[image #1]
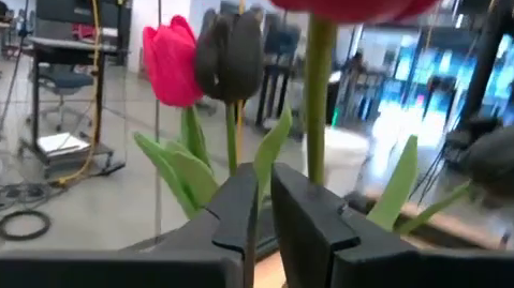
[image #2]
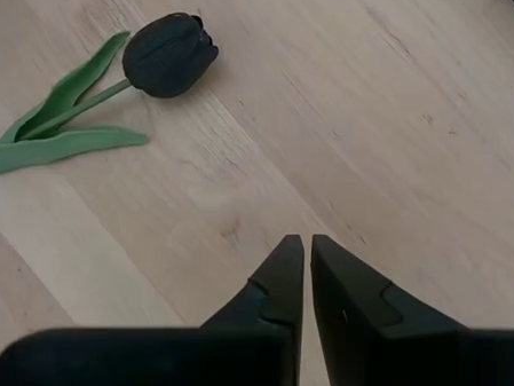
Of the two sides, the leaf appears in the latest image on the left.
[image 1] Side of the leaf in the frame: right.
